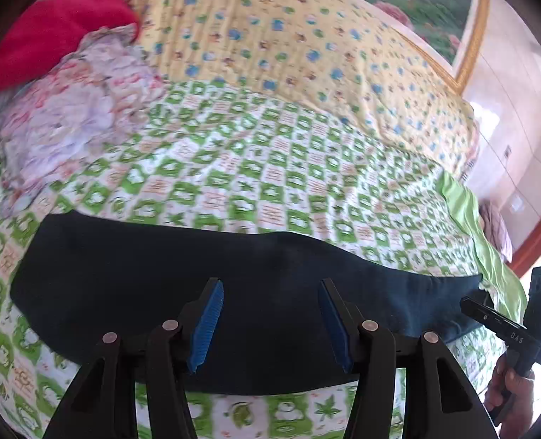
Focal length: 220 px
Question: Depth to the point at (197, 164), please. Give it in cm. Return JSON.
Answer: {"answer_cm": 32.5}

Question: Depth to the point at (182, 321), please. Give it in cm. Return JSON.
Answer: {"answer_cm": 7.6}

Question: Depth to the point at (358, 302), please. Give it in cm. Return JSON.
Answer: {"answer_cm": 23.0}

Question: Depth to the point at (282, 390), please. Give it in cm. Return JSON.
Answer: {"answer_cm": 14.2}

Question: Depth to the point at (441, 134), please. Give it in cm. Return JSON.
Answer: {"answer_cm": 59.1}

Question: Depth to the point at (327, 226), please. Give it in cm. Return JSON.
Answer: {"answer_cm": 31.9}

